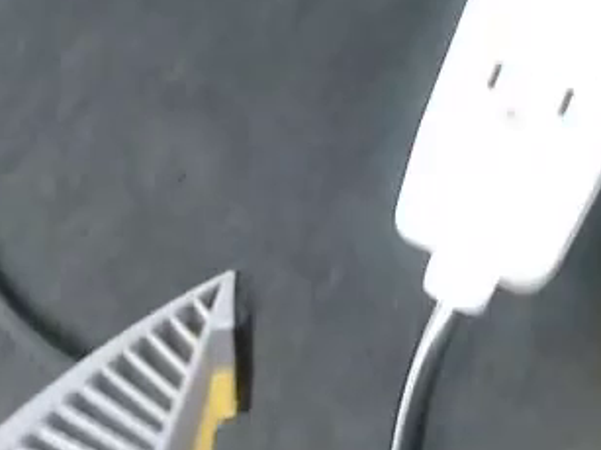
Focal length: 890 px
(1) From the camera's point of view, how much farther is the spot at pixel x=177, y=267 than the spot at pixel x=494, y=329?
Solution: The spot at pixel x=177, y=267 is 2.7 centimeters farther back.
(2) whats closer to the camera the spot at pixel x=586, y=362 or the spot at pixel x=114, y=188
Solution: The spot at pixel x=586, y=362 is nearer.
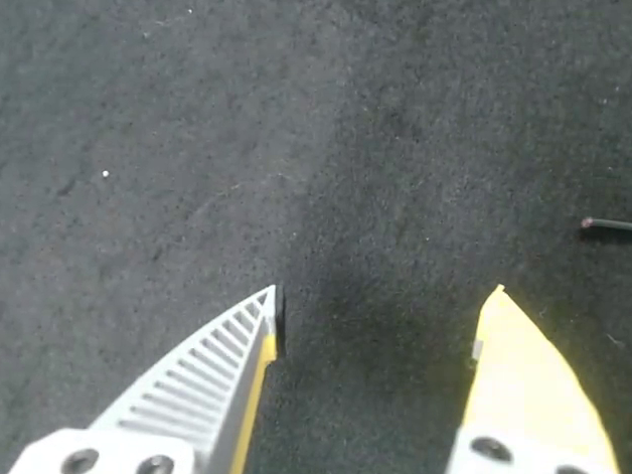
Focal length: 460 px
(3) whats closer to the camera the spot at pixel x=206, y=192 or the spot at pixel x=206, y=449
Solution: The spot at pixel x=206, y=449 is nearer.
